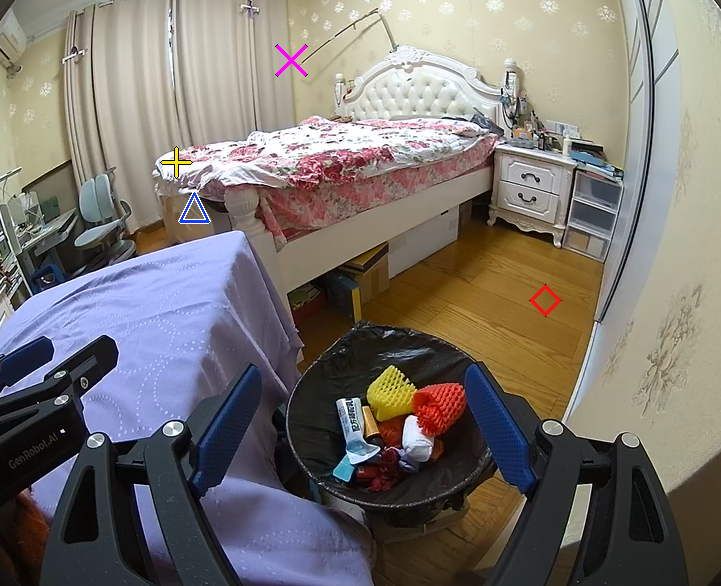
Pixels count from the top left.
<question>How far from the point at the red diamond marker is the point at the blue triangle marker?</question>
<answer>1.59 m</answer>
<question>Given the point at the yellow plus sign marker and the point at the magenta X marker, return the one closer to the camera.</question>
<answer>The point at the yellow plus sign marker</answer>
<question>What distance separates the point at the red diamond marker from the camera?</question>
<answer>1.20 m</answer>
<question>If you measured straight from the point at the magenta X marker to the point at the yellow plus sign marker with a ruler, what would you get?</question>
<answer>2.33 m</answer>
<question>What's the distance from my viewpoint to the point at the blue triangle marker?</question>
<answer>1.08 m</answer>
